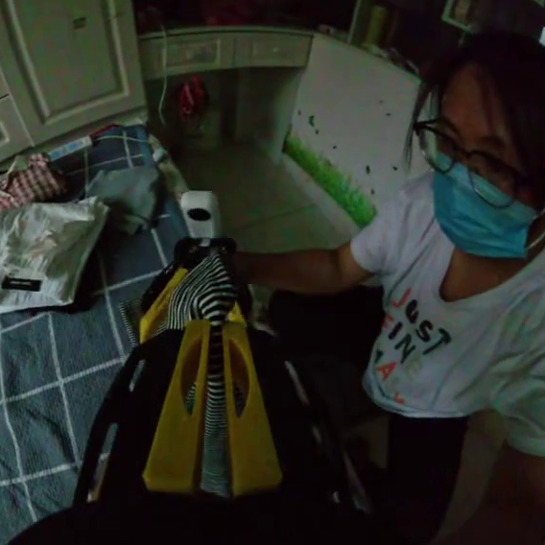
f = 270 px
Are the camera and the point at column 98, row 263 separated by more than 66 in? (Y/N) -> N
what is distance between the point at column 158, row 82 and the point at column 95, row 188
No need to be exact. -> 35 in
How far does the camera sit from the point at column 38, row 201? No need to be exact. -> 36 in
Compute the depth of the point at column 14, row 340 in camera coordinates. No need to be exact. -> 26 in
How much farther than the point at column 95, row 188 is the point at column 158, row 82 from the camera? No need to be exact. -> 13 in
Tell me the distance between the point at column 311, row 235 and the point at column 14, row 340. No need to be exact. -> 84 in
Could you check if the point at column 15, row 407 is closer to the camera than 14 in? (Y/N) -> N
